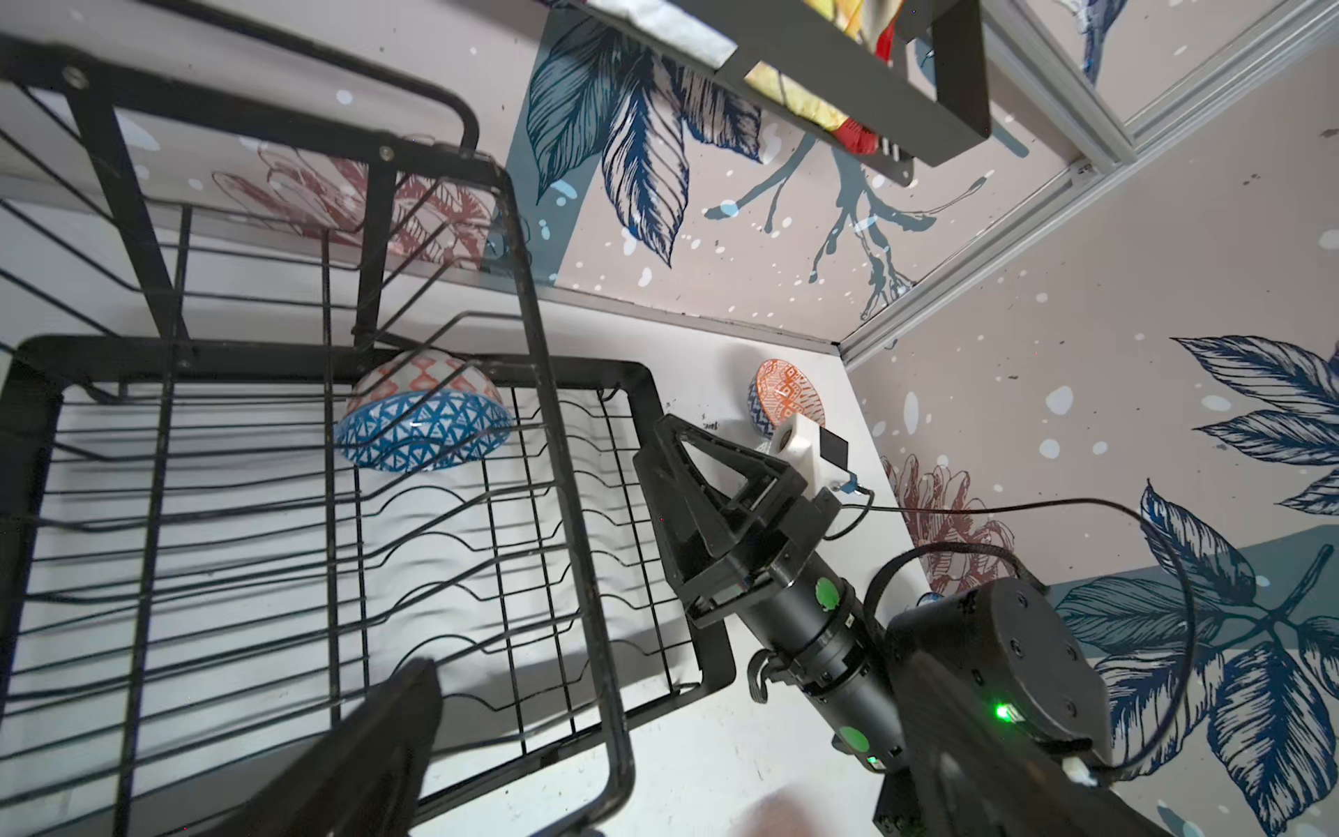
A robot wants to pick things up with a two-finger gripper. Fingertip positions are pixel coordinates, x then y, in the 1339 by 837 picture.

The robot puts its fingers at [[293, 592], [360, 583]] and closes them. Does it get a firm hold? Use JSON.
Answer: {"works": true}

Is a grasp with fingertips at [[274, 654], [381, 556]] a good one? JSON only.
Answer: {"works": true}

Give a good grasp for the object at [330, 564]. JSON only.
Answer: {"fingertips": [[282, 581], [368, 564]]}

